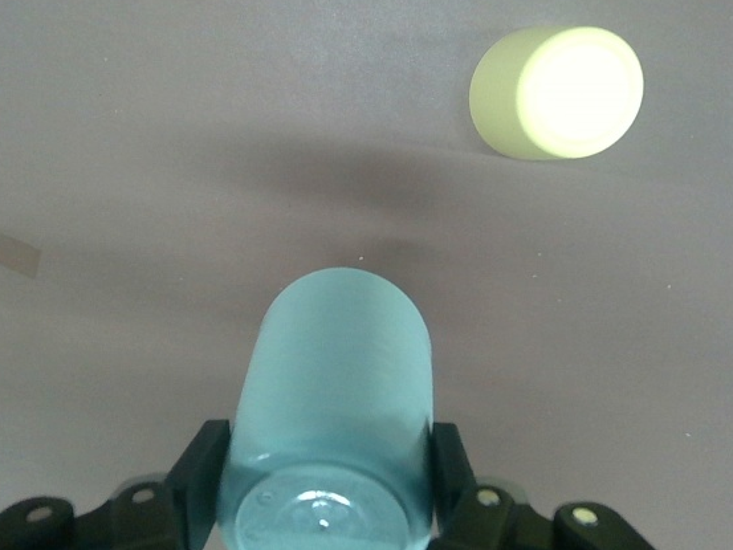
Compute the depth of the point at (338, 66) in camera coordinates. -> 30.3 cm.
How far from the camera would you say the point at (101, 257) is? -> 34.9 cm.
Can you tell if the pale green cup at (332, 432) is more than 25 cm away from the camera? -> No.
